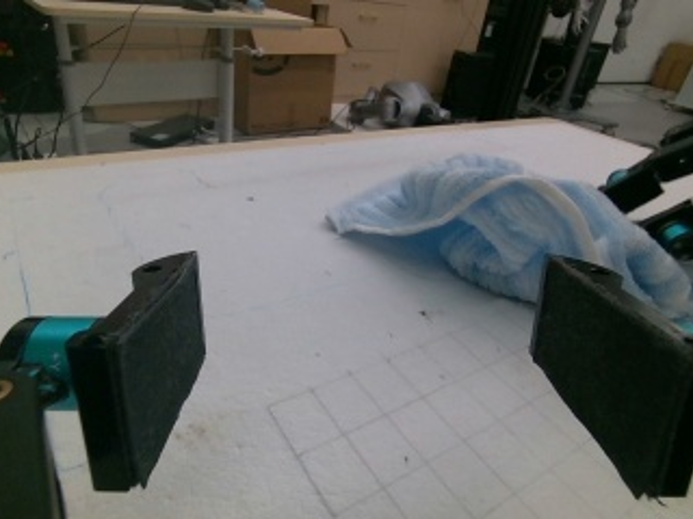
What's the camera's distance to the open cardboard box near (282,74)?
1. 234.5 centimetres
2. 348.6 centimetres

1

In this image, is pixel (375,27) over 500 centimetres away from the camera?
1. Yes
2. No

2

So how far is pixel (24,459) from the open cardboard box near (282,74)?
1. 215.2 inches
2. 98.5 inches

2

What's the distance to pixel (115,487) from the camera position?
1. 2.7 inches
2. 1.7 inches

1

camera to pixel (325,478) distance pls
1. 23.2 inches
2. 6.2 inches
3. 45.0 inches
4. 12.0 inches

2

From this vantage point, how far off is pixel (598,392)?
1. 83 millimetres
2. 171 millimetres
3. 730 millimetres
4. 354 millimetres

1

